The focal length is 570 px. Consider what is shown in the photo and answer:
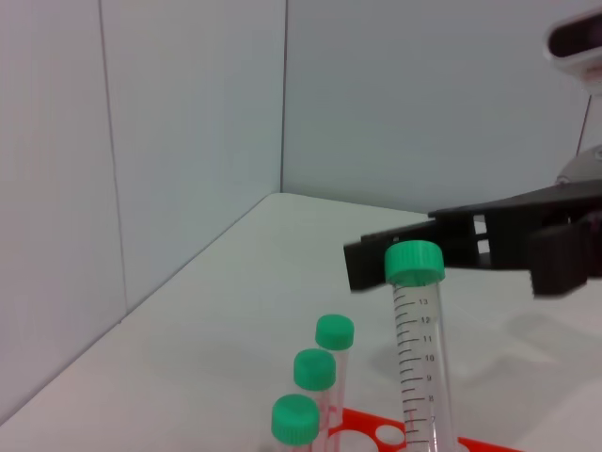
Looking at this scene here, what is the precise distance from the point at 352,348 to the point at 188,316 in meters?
0.15

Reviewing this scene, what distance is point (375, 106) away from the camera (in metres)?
0.73

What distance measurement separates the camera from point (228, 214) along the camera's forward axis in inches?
26.16

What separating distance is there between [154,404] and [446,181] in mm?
483

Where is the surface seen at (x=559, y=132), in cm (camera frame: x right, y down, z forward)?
(31.0, -11.3, 67.9)

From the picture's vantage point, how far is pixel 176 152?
0.53 metres

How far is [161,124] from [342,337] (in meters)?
0.28

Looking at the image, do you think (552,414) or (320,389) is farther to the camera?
(552,414)

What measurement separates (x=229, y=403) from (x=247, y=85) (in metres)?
0.37

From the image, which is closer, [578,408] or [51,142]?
[51,142]

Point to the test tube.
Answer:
(416, 312)

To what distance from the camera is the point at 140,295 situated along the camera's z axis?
517 millimetres

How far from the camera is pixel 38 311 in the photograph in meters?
0.39

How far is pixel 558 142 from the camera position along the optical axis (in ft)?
2.24

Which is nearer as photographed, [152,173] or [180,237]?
[152,173]

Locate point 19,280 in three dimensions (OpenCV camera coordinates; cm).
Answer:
(-17.7, 3.3, 37.2)

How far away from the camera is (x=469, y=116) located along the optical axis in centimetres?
70.3

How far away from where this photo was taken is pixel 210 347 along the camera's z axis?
467 millimetres
